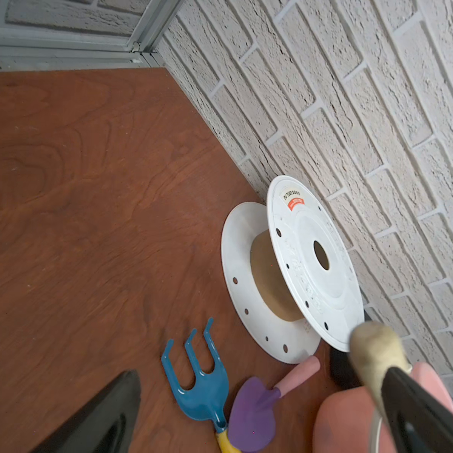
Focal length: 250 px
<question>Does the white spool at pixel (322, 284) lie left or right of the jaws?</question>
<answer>right</answer>
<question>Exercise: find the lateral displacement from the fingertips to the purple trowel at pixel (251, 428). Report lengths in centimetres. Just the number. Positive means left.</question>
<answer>1.3</answer>
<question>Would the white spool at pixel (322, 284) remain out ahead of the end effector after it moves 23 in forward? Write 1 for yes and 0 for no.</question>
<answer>0</answer>
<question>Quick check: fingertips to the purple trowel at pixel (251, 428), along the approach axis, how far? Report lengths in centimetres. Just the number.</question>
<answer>11.2</answer>
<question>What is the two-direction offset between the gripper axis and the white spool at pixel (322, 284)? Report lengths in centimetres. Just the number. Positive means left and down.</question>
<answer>[-9.5, 16.3]</answer>
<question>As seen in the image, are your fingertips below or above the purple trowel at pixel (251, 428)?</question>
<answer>above</answer>
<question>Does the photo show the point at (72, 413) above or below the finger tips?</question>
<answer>below</answer>
